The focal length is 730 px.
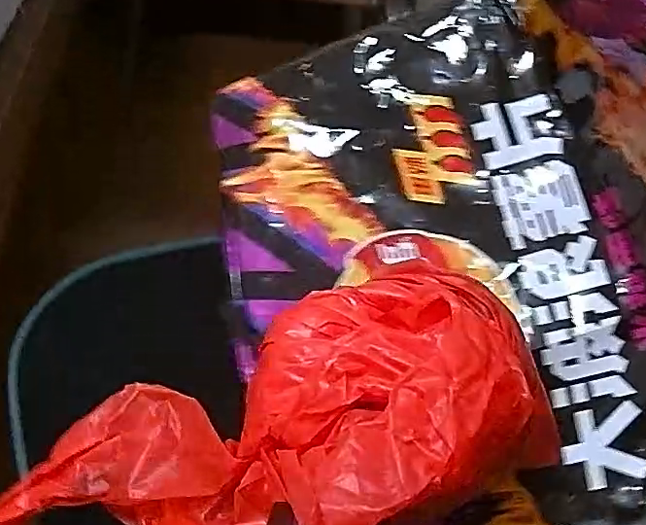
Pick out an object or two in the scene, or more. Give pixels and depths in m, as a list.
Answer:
- dark bin (101, 322): 0.296 m
- crumpled red plastic bag (335, 419): 0.138 m

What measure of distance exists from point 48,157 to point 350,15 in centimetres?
61.6

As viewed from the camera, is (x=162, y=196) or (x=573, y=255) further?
(x=162, y=196)

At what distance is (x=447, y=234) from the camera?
0.225m

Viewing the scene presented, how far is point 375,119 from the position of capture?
246 mm

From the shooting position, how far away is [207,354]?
344 millimetres

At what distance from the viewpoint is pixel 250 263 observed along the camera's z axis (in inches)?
9.61

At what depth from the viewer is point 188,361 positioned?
342mm

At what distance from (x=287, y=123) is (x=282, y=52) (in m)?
1.068

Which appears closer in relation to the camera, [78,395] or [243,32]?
[78,395]

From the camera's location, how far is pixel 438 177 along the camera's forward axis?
23.2 centimetres

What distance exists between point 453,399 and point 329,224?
11.4cm

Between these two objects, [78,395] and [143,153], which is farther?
[143,153]

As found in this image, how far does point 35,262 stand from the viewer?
0.838m

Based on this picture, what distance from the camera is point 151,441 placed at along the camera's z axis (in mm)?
157

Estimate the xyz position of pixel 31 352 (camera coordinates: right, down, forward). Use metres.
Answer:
(-0.109, 0.032, 0.256)

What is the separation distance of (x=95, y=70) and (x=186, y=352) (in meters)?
0.926

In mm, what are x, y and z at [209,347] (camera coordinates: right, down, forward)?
(-54, 40, 343)
